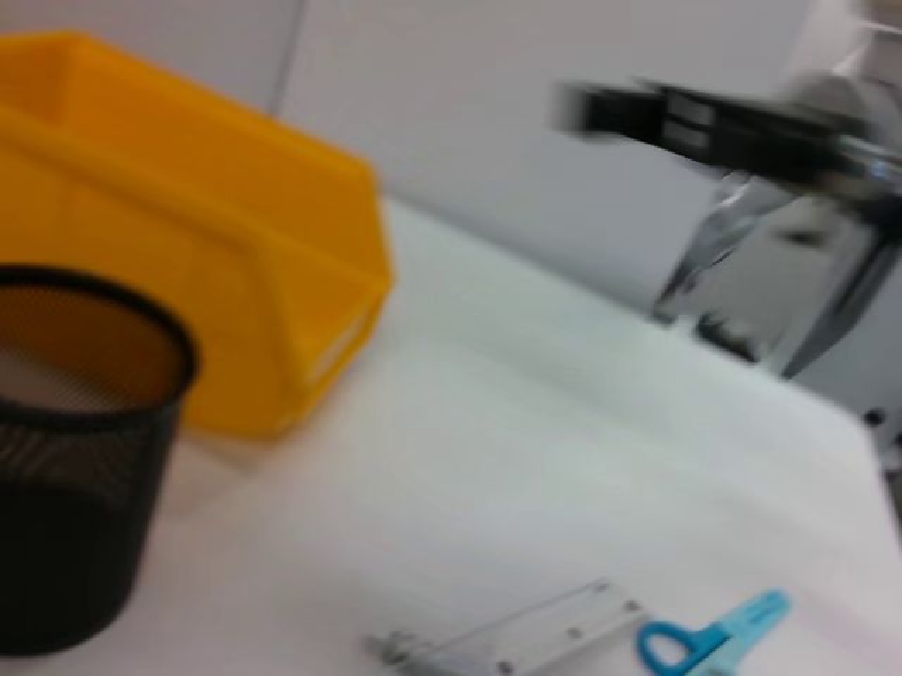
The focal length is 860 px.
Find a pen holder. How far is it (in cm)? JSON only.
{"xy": [71, 451], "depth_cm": 24.4}
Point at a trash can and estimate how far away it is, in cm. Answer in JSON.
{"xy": [71, 535], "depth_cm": 26.4}
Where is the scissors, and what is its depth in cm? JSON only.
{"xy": [712, 638], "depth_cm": 41.1}
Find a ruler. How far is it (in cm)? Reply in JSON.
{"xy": [536, 635], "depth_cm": 37.6}
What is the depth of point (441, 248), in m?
0.74
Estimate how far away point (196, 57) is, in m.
0.76
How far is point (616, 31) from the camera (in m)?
0.72
